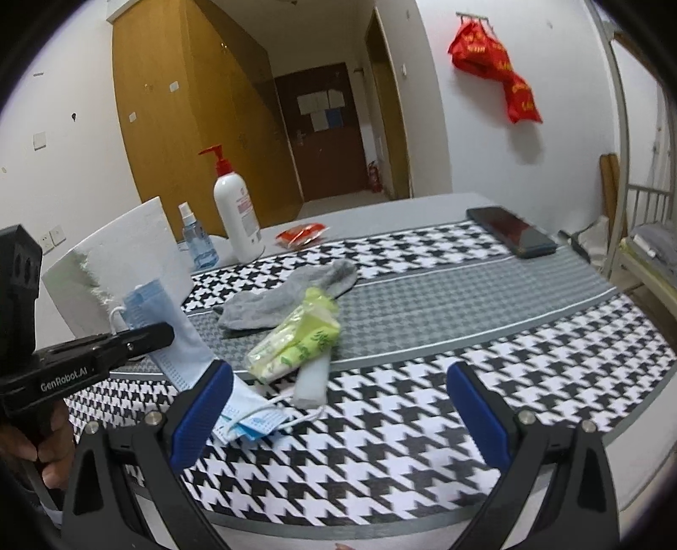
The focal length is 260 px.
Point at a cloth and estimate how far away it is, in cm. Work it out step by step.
Position in the image: (248, 310)
Endpoints: (219, 325), (357, 269)
Size in the image = √((357 − 219)² + (325 − 269)²) = 149 px
Actual size ≈ 16.3 cm
Distance from the camera = focal length × actual size ÷ size in the image = 260 × 16.3 ÷ 149 = 28.4 cm
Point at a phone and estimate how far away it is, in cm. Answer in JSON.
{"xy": [525, 241], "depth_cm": 27.2}
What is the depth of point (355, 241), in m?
0.390
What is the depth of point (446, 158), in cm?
115.4
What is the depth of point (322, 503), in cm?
11.0
